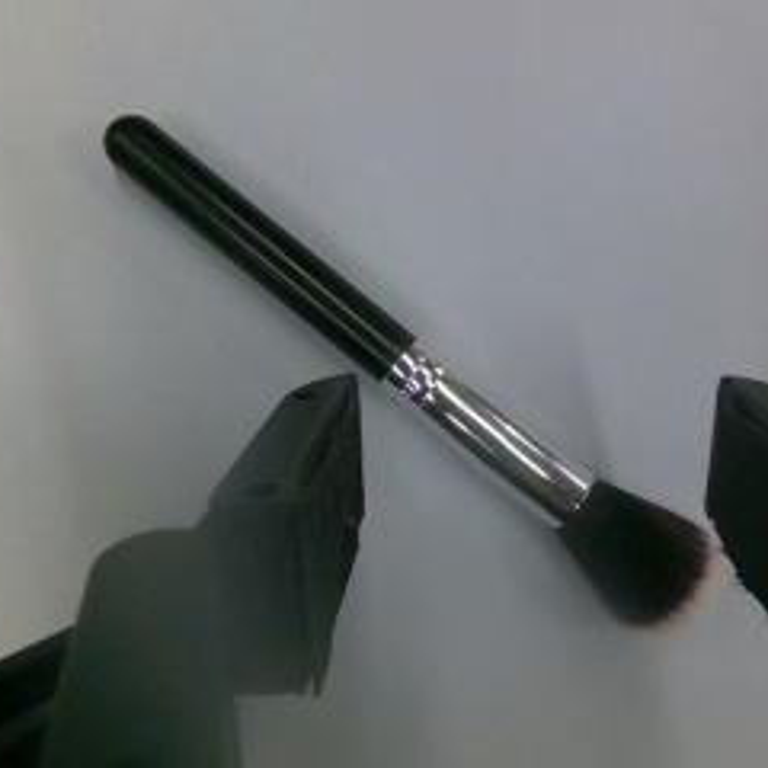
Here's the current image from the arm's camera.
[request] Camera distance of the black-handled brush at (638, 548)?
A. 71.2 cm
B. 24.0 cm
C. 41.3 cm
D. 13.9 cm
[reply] D.
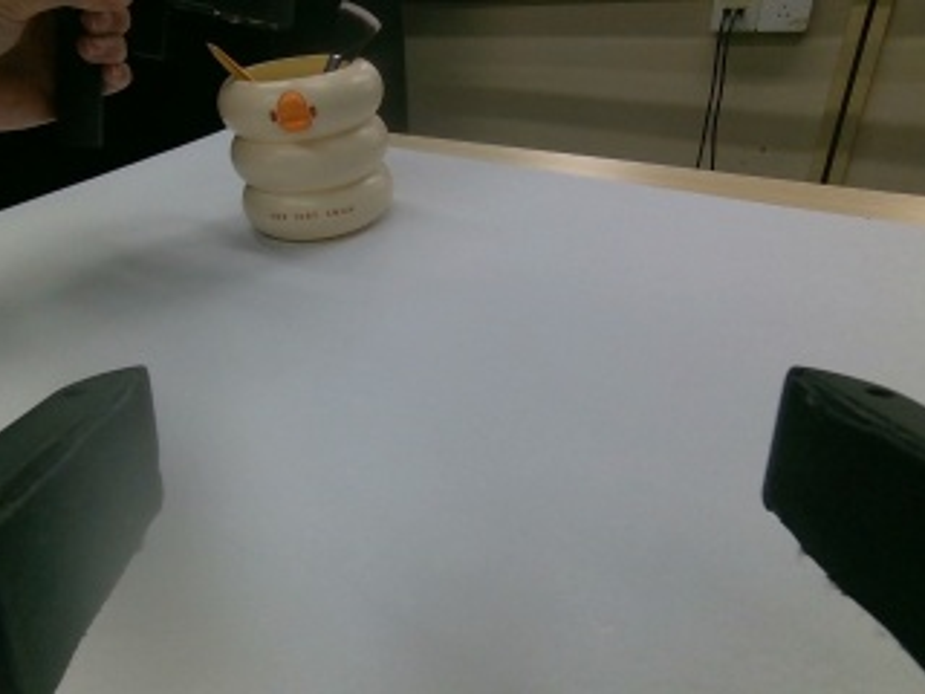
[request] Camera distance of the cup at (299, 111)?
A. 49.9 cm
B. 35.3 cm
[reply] B.
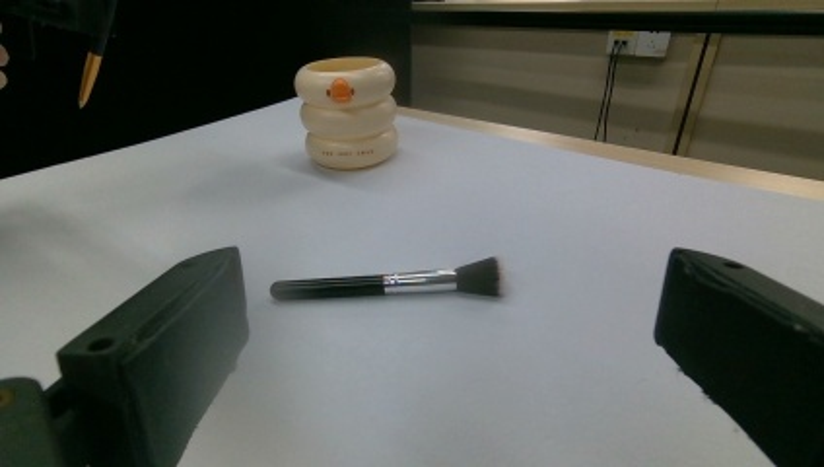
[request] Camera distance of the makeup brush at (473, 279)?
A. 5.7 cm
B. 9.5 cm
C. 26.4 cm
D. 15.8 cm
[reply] C.
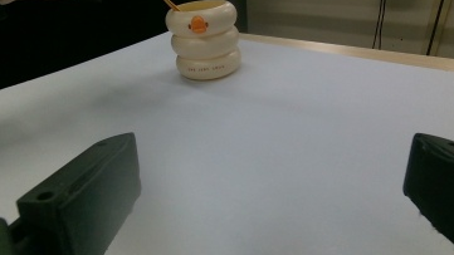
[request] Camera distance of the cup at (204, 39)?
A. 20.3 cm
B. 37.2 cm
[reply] B.
